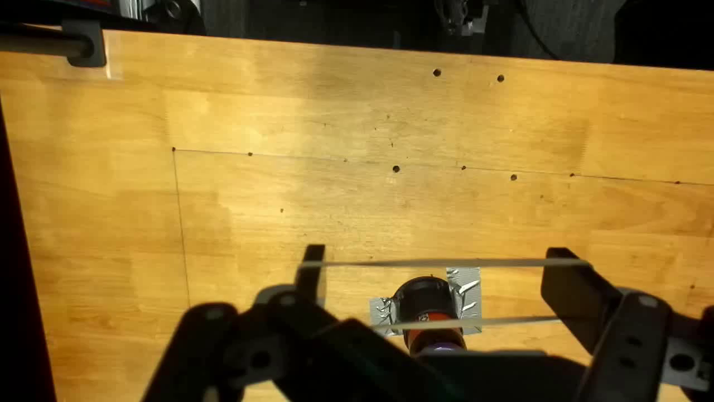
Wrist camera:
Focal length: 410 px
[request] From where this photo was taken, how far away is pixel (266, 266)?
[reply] 23.6 in
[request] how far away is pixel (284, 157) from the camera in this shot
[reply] 21.5 in
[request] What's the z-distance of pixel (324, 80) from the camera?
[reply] 20.2 in
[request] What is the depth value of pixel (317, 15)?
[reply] 49.5 in
